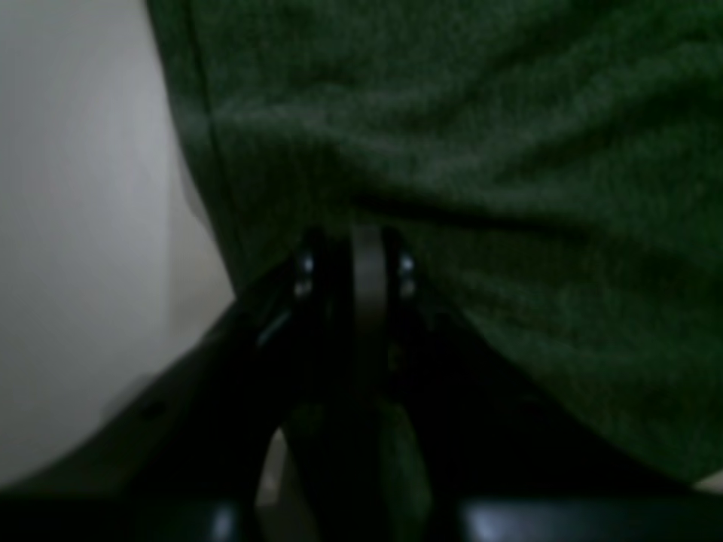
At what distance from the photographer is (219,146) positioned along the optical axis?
0.397 ft

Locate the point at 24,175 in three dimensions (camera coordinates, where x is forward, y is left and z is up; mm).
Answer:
(117, 100, 29)

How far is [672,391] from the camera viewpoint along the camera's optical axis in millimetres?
142

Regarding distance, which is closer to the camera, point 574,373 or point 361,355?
point 361,355

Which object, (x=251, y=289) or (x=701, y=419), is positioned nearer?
(x=251, y=289)

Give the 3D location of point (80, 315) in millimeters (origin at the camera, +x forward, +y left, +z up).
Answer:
(120, 85, -14)

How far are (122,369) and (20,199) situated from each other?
0.193ft

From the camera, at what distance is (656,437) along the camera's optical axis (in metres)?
0.146

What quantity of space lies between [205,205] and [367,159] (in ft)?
0.168

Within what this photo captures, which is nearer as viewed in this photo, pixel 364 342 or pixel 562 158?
pixel 364 342

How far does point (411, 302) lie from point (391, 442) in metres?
0.049

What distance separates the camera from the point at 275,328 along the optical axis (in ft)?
0.273

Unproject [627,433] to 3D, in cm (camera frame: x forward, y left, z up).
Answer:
(14.5, -9.3, -5.7)

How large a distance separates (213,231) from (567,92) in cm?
12.4

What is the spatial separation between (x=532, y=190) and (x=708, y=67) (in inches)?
2.64

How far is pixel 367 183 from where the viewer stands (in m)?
0.130

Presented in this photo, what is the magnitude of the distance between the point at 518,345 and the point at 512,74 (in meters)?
0.090

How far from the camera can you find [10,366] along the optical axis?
4.73 inches

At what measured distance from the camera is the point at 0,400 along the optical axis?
12.1 centimetres

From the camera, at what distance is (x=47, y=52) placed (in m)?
0.116

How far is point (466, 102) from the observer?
0.137m
